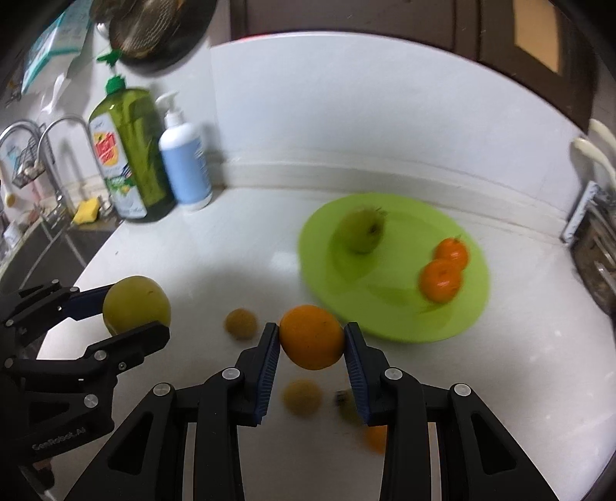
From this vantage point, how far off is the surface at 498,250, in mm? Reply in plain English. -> The surface at 498,250 sits 279mm from the camera.
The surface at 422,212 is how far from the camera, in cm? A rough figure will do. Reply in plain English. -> Looking through the camera, the surface at 422,212 is about 30cm away.
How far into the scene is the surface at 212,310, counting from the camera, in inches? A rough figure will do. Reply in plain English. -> The surface at 212,310 has a depth from the camera of 9in.
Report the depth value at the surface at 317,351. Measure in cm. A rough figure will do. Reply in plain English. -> Seen from the camera, the surface at 317,351 lies at a depth of 11cm.
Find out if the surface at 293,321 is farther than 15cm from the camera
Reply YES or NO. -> NO
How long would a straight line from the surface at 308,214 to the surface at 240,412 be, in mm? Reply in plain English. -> Straight-line distance, the surface at 308,214 to the surface at 240,412: 285mm.
